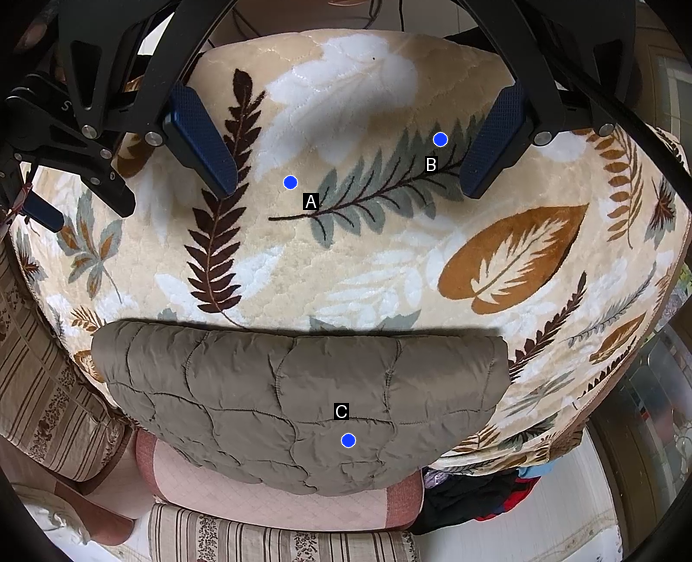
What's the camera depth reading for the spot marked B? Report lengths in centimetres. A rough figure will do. 17 centimetres
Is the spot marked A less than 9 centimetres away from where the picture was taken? no
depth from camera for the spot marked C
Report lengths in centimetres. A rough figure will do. 22 centimetres
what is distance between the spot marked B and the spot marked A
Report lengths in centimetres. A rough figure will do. 11 centimetres
